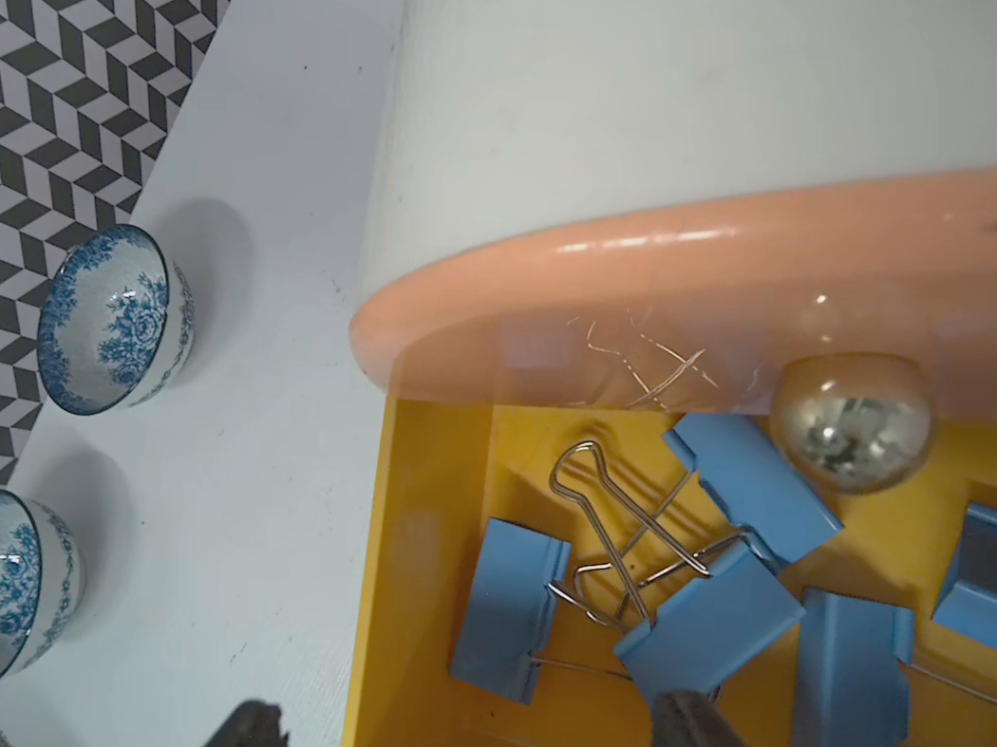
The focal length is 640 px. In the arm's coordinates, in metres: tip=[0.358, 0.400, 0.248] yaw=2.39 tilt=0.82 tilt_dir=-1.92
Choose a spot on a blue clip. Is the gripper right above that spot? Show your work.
Blue clip: at (522, 560)
Spot straight below the gripper: (588, 622)
Offset right in the picture ≈ -0.019 m
Offset up in the picture ≈ 0.019 m
Picture right, in the arm's axes = (cos(yaw), sin(yaw)) = (cos(2.39), sin(2.39)) = (-0.731, 0.683)
Picture up, in the arm's axes = (-sin(yaw), cos(yaw)) = (-0.683, -0.731)
Move = offset right * picture right + offset up * picture up = -0.019 * (-0.731, 0.683) + 0.019 * (-0.683, -0.731) = (0.001, -0.027) m
Target = tip + move = (0.358, 0.400) + (0.001, -0.027) = (0.359, 0.373) m
Length of the move = sqrt(0.001^2 + (-0.027)^2) = 0.027 m
Lined up (within 0.02 m)? 0.027 >= 0.02, so no
